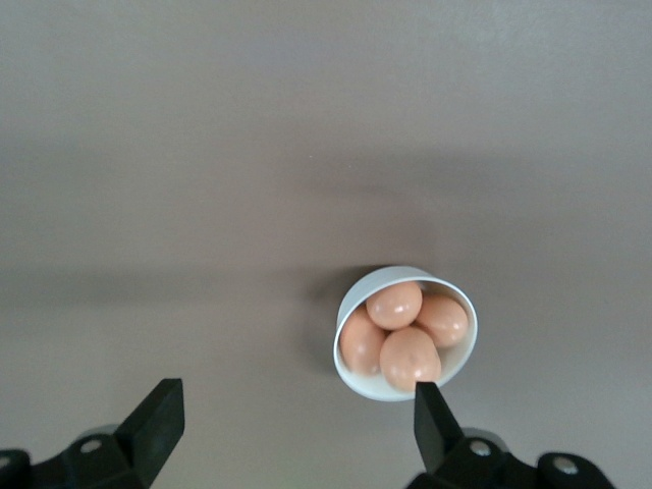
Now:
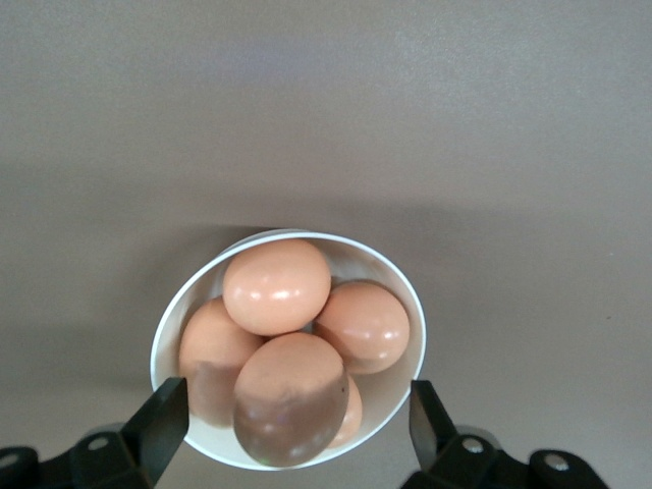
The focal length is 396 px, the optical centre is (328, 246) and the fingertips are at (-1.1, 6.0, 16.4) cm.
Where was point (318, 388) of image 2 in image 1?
[425, 355]
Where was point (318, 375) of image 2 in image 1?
[422, 349]
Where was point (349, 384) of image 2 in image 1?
[435, 352]
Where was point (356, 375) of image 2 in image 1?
[438, 347]
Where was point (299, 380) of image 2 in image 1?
[414, 352]
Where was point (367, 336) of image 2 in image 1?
[444, 327]
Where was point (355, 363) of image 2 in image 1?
[438, 341]
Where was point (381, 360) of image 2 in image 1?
[452, 339]
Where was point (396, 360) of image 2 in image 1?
[461, 339]
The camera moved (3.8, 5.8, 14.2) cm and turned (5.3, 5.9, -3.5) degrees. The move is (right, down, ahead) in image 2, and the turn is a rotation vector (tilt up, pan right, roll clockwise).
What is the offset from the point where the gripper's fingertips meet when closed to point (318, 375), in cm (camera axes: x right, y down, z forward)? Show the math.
Same point in image 1: (422, 349)
Lens distortion: small
Corrected for the turn = (422, 349) rotated by (-5.3, -5.9, 3.5) degrees = (374, 391)
Shift in x = 374 - 318 = 56 px
Pixels from centre = 374 - 328 = 46 px
Depth = (focal length * move right - pixels from centre * move ahead) / shift = (396 * 3.8 - 46 * 14.2) / 56 = (1504.8 - 653.2) / 56 = 851.6 / 56 = 15.2 cm
Right of the camera = (x - centre x) * depth / focal length = (318 - 328) * 15.2 / 396 = -0.4 cm
Down from the camera = (y - centre y) * depth / focal length = (375 - 246) * 15.2 / 396 = 5.0 cm
Offset = (right, down, depth) - fingertips = (-0.4, 5.0, 15.2) - (-1.1, 6.0, 16.4) = (0.7, -1.0, -1.2) cm
Would closing now pinch that exact spot? maybe
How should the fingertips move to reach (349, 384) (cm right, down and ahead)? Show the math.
Same point in image 1: (435, 352)
Lens distortion: small
Corrected for the turn = (435, 352) rotated by (-5.3, -5.9, 3.5) degrees = (387, 395)
Shift in x = 387 - 349 = 38 px
Pixels from centre = 387 - 328 = 59 px
Depth = (focal length * move right - pixels from centre * move ahead) / shift = (396 * 3.8 - 59 * 14.2) / 38 = (1504.8 - 837.8) / 38 = 667 / 38 = 17.6 cm
Right of the camera = (x - centre x) * depth / focal length = (349 - 328) * 17.6 / 396 = 0.9 cm
Down from the camera = (y - centre y) * depth / focal length = (384 - 246) * 17.6 / 396 = 6.1 cm
Offset = (right, down, depth) - fingertips = (0.9, 6.1, 17.6) - (-1.1, 6.0, 16.4) = (2.0, 0.1, 1.2) cm
Would closing now pinch that exact spot? maybe
